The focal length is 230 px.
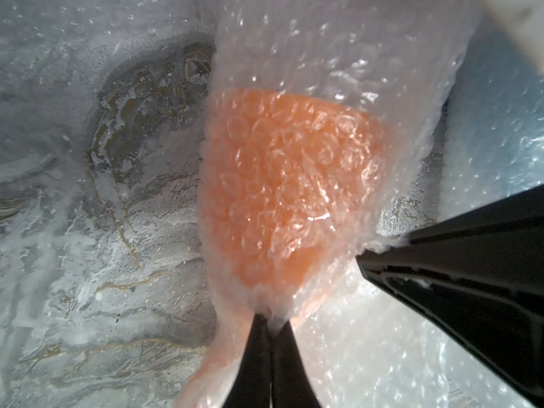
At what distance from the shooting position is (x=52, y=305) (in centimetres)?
15.6

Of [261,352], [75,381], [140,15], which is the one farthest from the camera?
[75,381]

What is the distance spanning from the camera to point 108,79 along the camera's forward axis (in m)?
0.14

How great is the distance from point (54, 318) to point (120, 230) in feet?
0.23

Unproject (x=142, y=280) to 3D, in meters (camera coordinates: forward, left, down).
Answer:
(0.164, 0.091, 0.050)

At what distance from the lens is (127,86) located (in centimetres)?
14.5

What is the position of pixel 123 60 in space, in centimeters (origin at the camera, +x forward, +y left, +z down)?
(14.2, 9.4, -8.5)

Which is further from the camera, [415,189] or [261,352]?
[415,189]

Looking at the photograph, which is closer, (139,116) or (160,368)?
(139,116)

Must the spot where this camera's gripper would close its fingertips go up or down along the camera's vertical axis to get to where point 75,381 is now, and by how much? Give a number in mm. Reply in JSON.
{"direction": "down", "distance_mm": 70}

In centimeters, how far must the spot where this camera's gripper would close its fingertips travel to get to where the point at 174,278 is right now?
10.0

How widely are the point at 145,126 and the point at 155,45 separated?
0.159 ft

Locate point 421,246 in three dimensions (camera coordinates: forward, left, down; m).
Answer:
(0.088, -0.058, 0.015)

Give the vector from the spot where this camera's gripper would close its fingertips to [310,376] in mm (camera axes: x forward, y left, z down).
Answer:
(92, -30, 83)

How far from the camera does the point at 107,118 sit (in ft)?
0.48

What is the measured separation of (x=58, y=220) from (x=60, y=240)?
0.01m

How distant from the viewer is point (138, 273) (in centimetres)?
16.2

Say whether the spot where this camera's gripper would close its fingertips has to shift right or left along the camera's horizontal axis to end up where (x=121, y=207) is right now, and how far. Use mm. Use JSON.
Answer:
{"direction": "left", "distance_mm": 102}

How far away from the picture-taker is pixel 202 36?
0.484ft

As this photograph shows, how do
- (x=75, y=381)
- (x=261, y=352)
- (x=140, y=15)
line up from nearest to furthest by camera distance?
1. (x=261, y=352)
2. (x=140, y=15)
3. (x=75, y=381)

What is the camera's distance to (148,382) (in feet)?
0.57

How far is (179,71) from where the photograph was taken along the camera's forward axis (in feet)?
0.49

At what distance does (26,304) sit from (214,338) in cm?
12.4

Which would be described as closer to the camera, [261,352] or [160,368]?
[261,352]

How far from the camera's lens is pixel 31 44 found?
5.24 inches

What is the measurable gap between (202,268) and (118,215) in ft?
0.22

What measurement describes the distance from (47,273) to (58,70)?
121 mm
